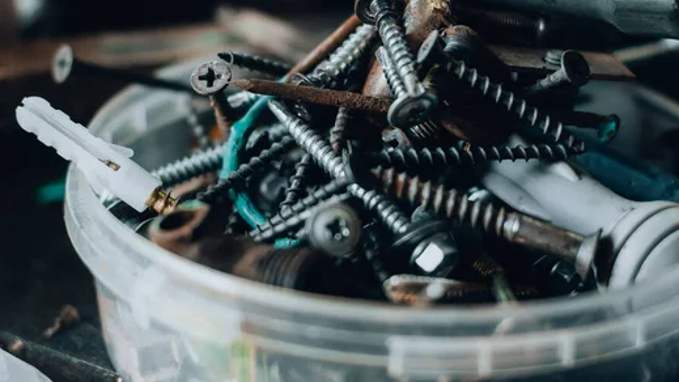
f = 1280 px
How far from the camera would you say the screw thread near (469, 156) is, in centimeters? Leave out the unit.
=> 27.4
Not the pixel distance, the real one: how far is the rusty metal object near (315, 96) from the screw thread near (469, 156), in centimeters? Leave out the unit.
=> 3.5
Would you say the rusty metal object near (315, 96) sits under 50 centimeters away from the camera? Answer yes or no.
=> Yes.
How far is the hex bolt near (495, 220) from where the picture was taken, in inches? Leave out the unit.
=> 10.3
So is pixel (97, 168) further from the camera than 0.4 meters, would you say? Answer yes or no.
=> No.
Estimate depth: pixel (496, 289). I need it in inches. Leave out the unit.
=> 10.2
